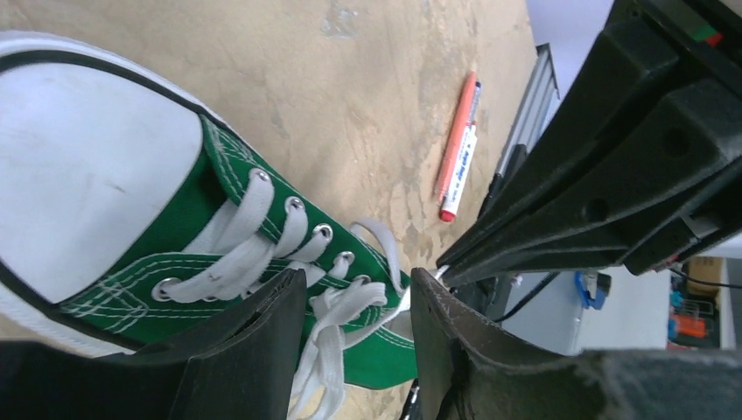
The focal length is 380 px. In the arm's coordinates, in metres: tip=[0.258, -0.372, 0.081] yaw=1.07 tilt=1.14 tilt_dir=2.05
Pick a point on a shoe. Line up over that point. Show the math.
Shoe: pixel (156, 220)
Spot straight below the gripper: (321, 272)
Offset right in the image ≈ -0.064 m
Offset up in the image ≈ 0.022 m
Image right, in the arm's axes = (cos(yaw), sin(yaw)) = (cos(1.07), sin(1.07)) = (0.480, 0.877)
Image up, in the arm's axes = (-sin(yaw), cos(yaw)) = (-0.877, 0.480)
Move = offset right × image right + offset up × image up = -0.064 × (0.480, 0.877) + 0.022 × (-0.877, 0.480) = (-0.050, -0.046) m
Goal = tip + move = (0.258, -0.372) + (-0.050, -0.046) = (0.208, -0.418) m
Distance to move = √((-0.050)² + (-0.046)²) = 0.068 m
Lined up already (within 0.02 m)? 0.068 ≥ 0.02, so no
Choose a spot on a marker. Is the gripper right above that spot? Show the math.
Marker: pixel (449, 209)
Spot straight below the gripper: (321, 272)
Offset right in the image ≈ 0.189 m
Offset up in the image ≈ 0.033 m
Image right, in the arm's axes = (cos(yaw), sin(yaw)) = (cos(1.07), sin(1.07)) = (0.480, 0.877)
Image up, in the arm's axes = (-sin(yaw), cos(yaw)) = (-0.877, 0.480)
Move = offset right × image right + offset up × image up = 0.189 × (0.480, 0.877) + 0.033 × (-0.877, 0.480) = (0.062, 0.182) m
Goal = tip + move = (0.258, -0.372) + (0.062, 0.182) = (0.320, -0.190) m
Distance to move = √(0.062² + 0.182²) = 0.192 m
Lined up (within 0.02 m)? 0.192 ≥ 0.02, so no
